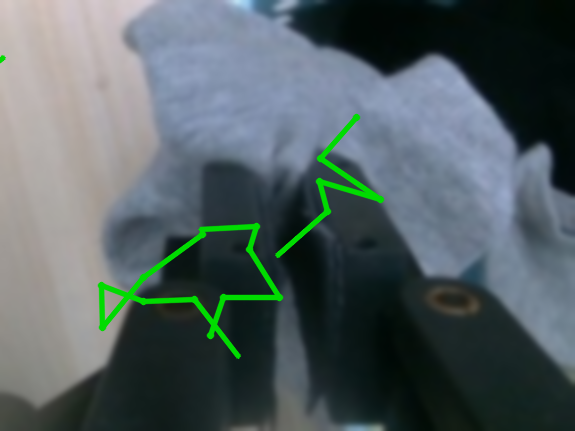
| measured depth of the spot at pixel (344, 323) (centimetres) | 8.0 |
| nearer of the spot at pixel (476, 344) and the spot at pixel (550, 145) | spot at pixel (476, 344) |
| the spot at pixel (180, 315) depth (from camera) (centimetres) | 7.0 |
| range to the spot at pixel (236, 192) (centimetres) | 9.7 |
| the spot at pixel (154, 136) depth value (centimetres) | 26.8 |
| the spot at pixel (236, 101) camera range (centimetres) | 12.6 |
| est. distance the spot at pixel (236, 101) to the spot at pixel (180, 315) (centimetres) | 6.5 |
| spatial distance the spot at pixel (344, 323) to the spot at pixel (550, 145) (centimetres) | 22.2 |
